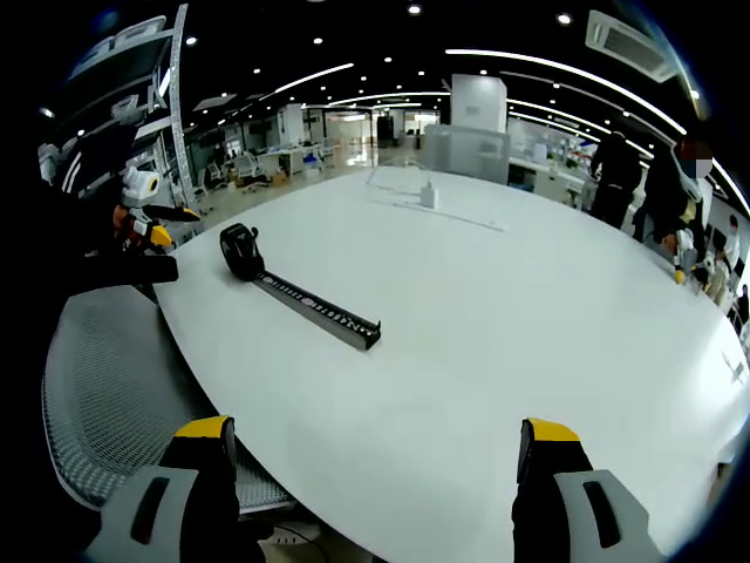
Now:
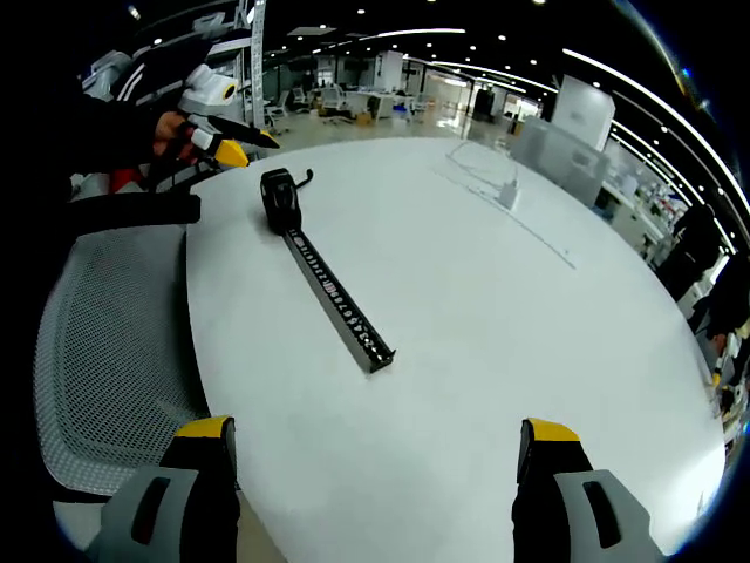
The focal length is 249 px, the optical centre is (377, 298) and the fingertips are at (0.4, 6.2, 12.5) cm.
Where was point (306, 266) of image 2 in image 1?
[281, 294]
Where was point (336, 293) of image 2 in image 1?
[315, 304]
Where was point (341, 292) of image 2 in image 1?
[319, 302]
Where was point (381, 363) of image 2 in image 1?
[372, 337]
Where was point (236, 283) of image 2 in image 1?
[222, 324]
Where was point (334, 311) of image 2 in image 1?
[318, 316]
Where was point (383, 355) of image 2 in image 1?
[371, 331]
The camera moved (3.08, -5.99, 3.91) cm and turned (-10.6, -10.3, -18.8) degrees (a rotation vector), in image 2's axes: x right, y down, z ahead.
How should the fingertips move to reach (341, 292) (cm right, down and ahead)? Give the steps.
Match in image 1: (319, 302)
Lens distortion: small
With the camera's turn undone = (319, 302) rotated by (10.6, 10.3, 18.8) degrees = (373, 245)
Parallax in y = 245 - 292 = -47 px
Pixels from centre = 245 - 298 = -53 px
Depth = (focal length × move down - pixels from centre × move ahead) / parallax = (249 × (-5.99) - (-53) × 3.91) / (-47) = (-1491.51 - (-207.23)) / (-47) = -1284.28 / (-47) = 27.3 cm
Right of the camera = (x - centre x) × depth / focal length = (341 - 377) × 27.3 / 249 = -3.9 cm
Down from the camera = (y - centre y) × depth / focal length = (292 - 298) × 27.3 / 249 = -0.7 cm
Offset = (right, down, depth) - fingertips = (-3.9, -0.7, 27.3) - (0.4, 6.2, 12.5) = (-4.3, -6.9, 14.8) cm
Between the fingers? no
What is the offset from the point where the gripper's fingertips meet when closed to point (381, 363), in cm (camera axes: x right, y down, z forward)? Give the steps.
Match in image 1: (372, 337)
Lens distortion: small
With the camera's turn undone = (372, 337) rotated by (10.6, 10.3, 18.8) degrees = (411, 295)
Parallax in y = 295 - 363 = -68 px
Pixels from centre = 295 - 298 = -3 px
Depth = (focal length × move down - pixels from centre × move ahead) / parallax = (249 × (-5.99) - (-3) × 3.91) / (-68) = (-1491.51 - (-11.73)) / (-68) = -1479.78 / (-68) = 21.8 cm
Right of the camera = (x - centre x) × depth / focal length = (381 - 377) × 21.8 / 249 = 0.4 cm
Down from the camera = (y - centre y) × depth / focal length = (363 - 298) × 21.8 / 249 = 5.7 cm
Offset = (right, down, depth) - fingertips = (0.4, 5.7, 21.8) - (0.4, 6.2, 12.5) = (0.0, -0.5, 9.3) cm
Between the fingers? no
